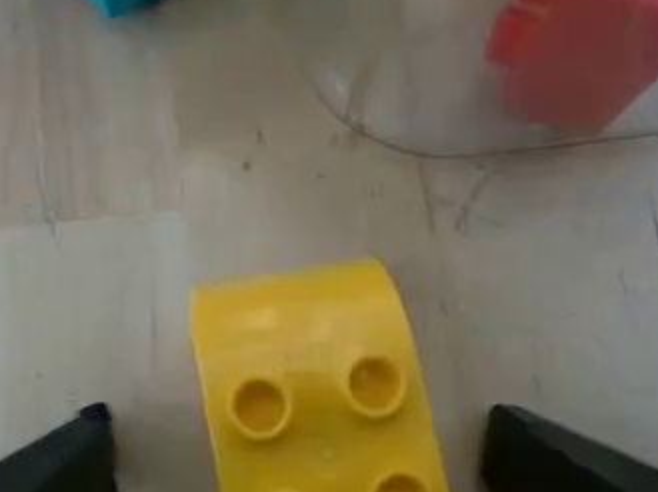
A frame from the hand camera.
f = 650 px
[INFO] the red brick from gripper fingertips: 7.6 cm
